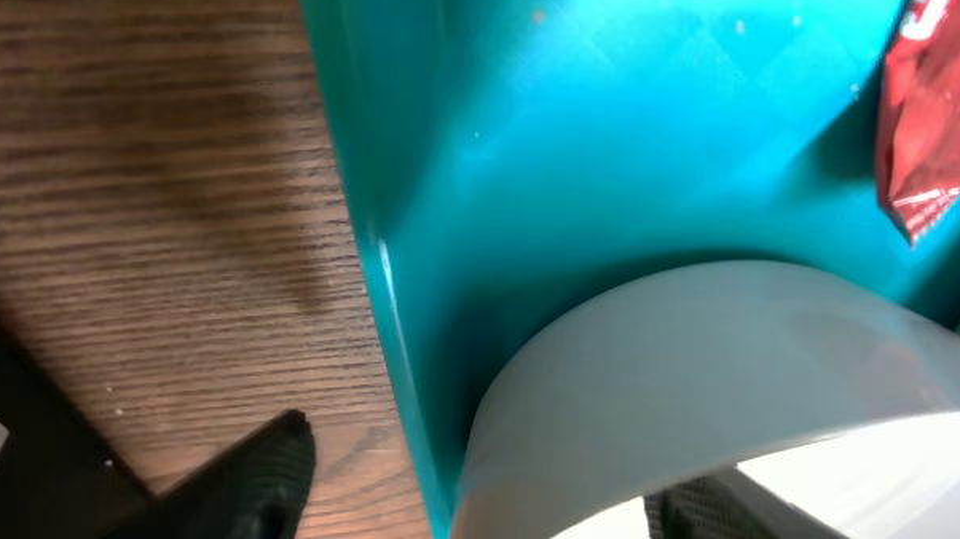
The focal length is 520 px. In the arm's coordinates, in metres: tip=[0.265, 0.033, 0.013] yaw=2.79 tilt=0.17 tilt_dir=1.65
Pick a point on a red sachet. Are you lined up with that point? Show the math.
Red sachet: pixel (932, 118)
Spot straight below the gripper: (473, 436)
Offset right in the picture ≈ 0.068 m
Offset up in the picture ≈ 0.056 m
Picture right, in the arm's axes = (cos(yaw), sin(yaw)) = (cos(2.79), sin(2.79)) = (-0.939, 0.344)
Picture up, in the arm's axes = (-sin(yaw), cos(yaw)) = (-0.344, -0.939)
Move = offset right · picture right + offset up · picture up = 0.068 · (-0.939, 0.344) + 0.056 · (-0.344, -0.939) = (-0.083, -0.029) m
New position = tip + move = (0.265, 0.033) + (-0.083, -0.029) = (0.182, 0.004) m
Distance to move = √((-0.083)² + (-0.029)²) = 0.088 m
Lined up (within 0.02 m)? 0.088 ≥ 0.02, so no
